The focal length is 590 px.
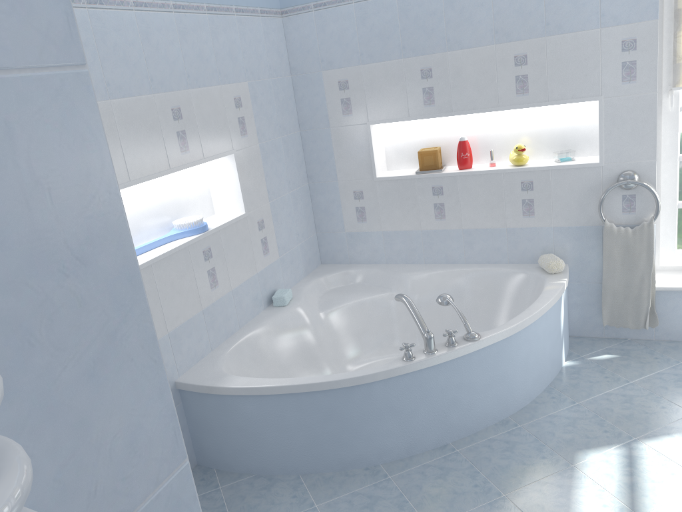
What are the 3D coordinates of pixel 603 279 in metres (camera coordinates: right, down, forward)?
(1.42, 0.13, 3.20)

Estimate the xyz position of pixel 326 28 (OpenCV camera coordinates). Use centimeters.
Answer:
(-9, -132, 342)

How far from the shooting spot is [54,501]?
40 cm

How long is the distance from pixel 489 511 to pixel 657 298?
5.46 ft

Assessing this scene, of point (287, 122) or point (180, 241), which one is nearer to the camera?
point (180, 241)

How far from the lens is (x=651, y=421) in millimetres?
2596

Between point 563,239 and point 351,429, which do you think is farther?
point 563,239

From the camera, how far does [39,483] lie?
0.39 meters

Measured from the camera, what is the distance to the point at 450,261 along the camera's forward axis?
359 centimetres

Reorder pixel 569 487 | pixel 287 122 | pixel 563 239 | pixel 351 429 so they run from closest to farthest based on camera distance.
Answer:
pixel 569 487, pixel 351 429, pixel 563 239, pixel 287 122

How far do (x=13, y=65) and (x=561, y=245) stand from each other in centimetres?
326

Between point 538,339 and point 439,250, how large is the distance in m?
0.94

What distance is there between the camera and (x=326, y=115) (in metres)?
3.60

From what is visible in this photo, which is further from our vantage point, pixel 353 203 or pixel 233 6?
pixel 353 203

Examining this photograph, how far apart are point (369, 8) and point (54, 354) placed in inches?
128

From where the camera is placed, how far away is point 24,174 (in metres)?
0.38

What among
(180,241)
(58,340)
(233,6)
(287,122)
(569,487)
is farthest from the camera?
(287,122)

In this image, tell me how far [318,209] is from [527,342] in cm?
163

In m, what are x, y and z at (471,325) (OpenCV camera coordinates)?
(0.76, 0.41, 3.45)

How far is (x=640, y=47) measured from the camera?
2844 millimetres

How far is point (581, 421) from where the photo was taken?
266 cm

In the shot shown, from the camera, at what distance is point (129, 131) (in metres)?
2.39

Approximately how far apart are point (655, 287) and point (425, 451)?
1.56 meters
